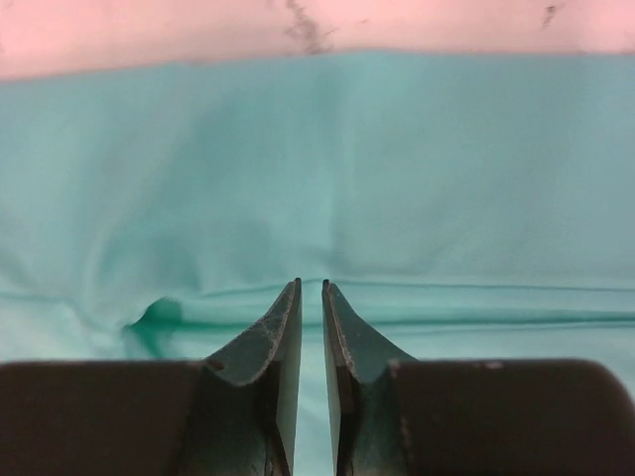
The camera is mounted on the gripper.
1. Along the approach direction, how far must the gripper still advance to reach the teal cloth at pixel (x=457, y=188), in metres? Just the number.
0.060
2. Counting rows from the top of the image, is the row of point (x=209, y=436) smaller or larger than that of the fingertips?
larger
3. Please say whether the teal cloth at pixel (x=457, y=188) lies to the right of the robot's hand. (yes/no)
yes
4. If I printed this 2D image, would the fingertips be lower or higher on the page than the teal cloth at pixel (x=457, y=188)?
lower
